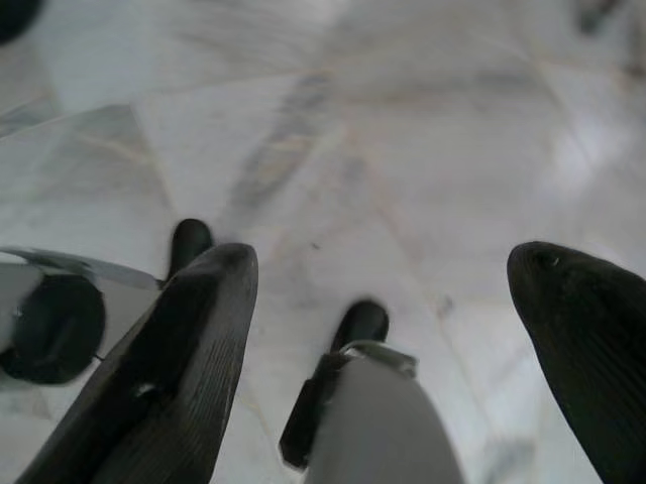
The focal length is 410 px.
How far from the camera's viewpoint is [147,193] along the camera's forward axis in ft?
2.222

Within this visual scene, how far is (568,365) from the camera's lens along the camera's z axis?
7.8 cm

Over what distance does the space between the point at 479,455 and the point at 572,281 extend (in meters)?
0.638

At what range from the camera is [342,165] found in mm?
628

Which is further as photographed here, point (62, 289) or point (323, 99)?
point (323, 99)

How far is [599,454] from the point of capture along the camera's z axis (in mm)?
70

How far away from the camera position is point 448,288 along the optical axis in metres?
0.603

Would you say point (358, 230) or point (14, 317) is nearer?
point (14, 317)

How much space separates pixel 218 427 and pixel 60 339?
0.850ft

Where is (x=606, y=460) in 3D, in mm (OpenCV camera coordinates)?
(50, 38, 68)

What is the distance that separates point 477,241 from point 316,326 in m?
0.275

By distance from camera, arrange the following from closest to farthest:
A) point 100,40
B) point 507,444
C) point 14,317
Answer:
point 14,317 < point 507,444 < point 100,40

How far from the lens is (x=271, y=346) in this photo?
0.630 m

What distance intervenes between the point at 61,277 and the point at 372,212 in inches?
16.88

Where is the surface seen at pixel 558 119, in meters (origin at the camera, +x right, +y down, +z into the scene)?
(0.375, -0.182, 0.611)

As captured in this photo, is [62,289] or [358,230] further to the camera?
[358,230]

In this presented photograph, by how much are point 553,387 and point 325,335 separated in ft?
1.790

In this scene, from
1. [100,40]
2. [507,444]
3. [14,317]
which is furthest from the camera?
[100,40]

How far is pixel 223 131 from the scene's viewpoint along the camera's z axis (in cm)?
65.9

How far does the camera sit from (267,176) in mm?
643

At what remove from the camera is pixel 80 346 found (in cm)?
28.5

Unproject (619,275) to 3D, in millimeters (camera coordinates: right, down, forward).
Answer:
(54, 7, 70)
